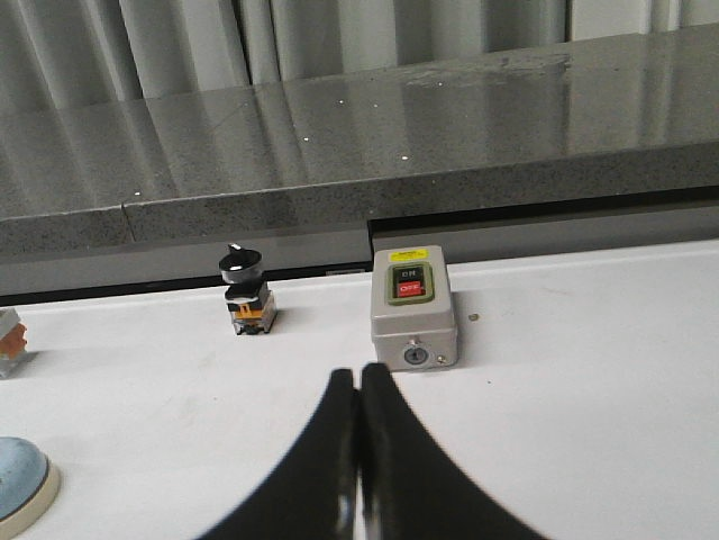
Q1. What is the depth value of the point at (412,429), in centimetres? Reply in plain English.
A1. In this image, the depth of the point at (412,429) is roughly 8.6 centimetres.

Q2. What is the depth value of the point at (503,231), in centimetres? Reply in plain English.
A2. In this image, the depth of the point at (503,231) is roughly 50.6 centimetres.

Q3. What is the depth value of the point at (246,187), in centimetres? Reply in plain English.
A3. In this image, the depth of the point at (246,187) is roughly 51.2 centimetres.

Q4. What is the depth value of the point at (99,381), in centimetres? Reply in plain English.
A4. In this image, the depth of the point at (99,381) is roughly 43.7 centimetres.

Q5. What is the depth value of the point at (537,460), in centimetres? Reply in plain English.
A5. In this image, the depth of the point at (537,460) is roughly 31.1 centimetres.

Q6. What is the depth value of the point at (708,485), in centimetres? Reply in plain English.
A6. In this image, the depth of the point at (708,485) is roughly 28.2 centimetres.

